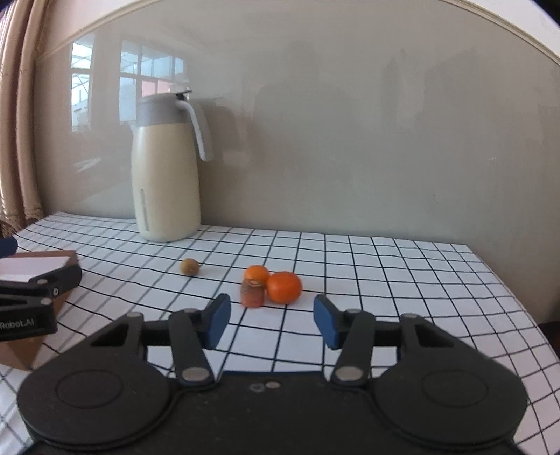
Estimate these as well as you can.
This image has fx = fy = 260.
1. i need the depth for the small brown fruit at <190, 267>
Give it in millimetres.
357 mm.
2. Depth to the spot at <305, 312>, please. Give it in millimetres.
305 mm.
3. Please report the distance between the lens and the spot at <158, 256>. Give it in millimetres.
417 mm.
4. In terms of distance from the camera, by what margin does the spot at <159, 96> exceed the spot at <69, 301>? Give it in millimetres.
89 mm.
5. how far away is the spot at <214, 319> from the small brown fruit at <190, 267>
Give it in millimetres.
278 mm.
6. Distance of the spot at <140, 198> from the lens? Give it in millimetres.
428 mm.
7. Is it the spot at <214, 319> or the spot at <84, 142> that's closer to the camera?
The spot at <214, 319>.
